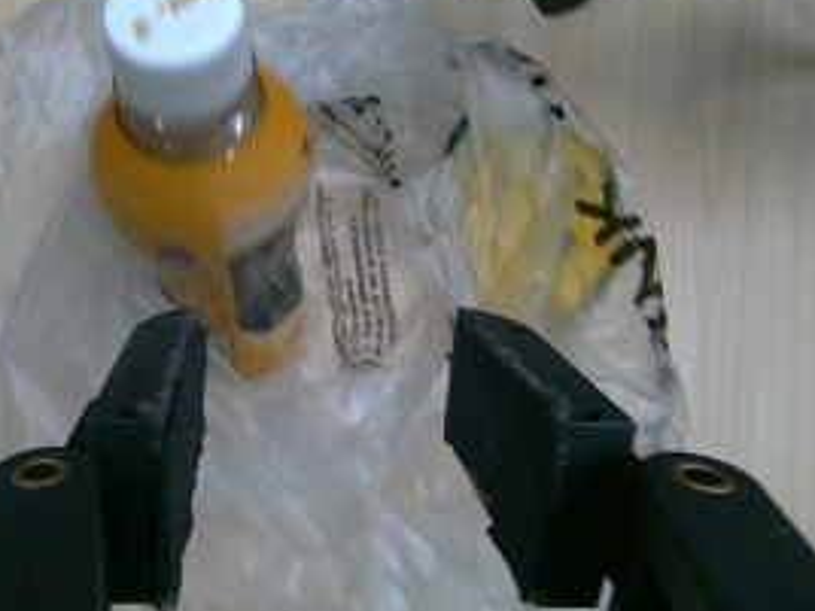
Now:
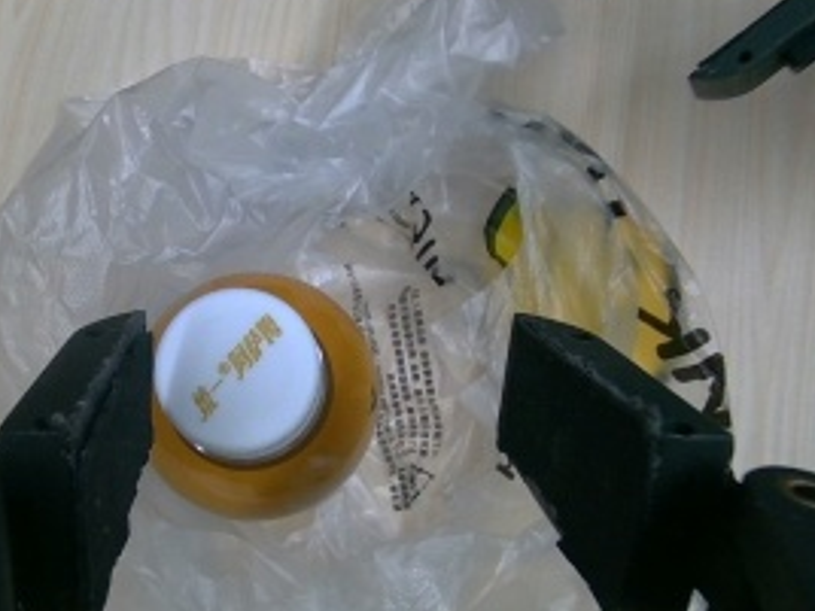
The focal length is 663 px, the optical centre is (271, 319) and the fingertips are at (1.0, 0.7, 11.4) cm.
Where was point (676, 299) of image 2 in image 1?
[611, 189]
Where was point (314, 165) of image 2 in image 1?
[285, 52]
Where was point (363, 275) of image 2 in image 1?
[327, 178]
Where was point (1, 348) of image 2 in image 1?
out of view
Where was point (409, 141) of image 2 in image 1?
[370, 46]
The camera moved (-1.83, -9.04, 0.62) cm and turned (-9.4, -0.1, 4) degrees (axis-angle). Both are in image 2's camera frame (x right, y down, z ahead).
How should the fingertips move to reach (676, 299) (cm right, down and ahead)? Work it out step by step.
Same point in image 1: (611, 189)
Lens distortion: small
Without the rotation = (611, 189) rotated by (9.4, 0.1, -4) degrees = (615, 46)
Parallax in y = 46 - 299 = -253 px
Pixels from centre = 46 - 319 = -273 px
Depth = (focal length * move down - pixels from centre * move ahead) / parallax = (663 * (-9.04) - (-273) * 0.62) / (-253) = (-5993.52 - (-169.26)) / (-253) = -5824.26 / (-253) = 23.0 cm
Right of the camera ~ 14.2 cm
Down from the camera ~ -0.7 cm
From the fingertips = (right, down, depth) - fingertips = (14.2, -0.7, 23.0) - (1.0, 0.7, 11.4) = (13.2, -1.4, 11.6) cm
If I closed now, would that point be between the fingertips? no
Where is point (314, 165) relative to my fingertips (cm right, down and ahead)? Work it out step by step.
Same point in image 1: (285, 52)
Lens distortion: small
Without the rotation = (285, 52) rotated by (9.4, 0.1, -4) degrees = (263, -85)
Parallax in y = -85 - 165 = -250 px
Pixels from centre = -85 - 319 = -404 px
Depth = (focal length * move down - pixels from centre * move ahead) / parallax = (663 * (-9.04) - (-404) * 0.62) / (-250) = (-5993.52 - (-250.48)) / (-250) = -5743.04 / (-250) = 23.0 cm
Right of the camera = (x - centre x) * depth / focal length = (314 - 271) * 23.0 / 663 = 1.5 cm
Down from the camera = (y - centre y) * depth / focal length = (165 - 319) * 23.0 / 663 = -5.3 cm
From the fingertips = (right, down, depth) - fingertips = (1.5, -5.3, 23.0) - (1.0, 0.7, 11.4) = (0.5, -6.0, 11.6) cm
If I closed now, would that point be between the fingertips? no
